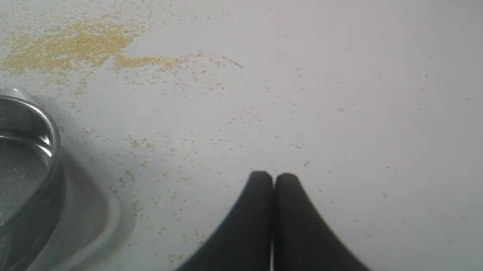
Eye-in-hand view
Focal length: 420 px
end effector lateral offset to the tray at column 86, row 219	14 cm left.
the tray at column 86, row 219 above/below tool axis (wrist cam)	13 cm down.
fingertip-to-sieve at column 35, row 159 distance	31 cm.
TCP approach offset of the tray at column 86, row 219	16 cm.
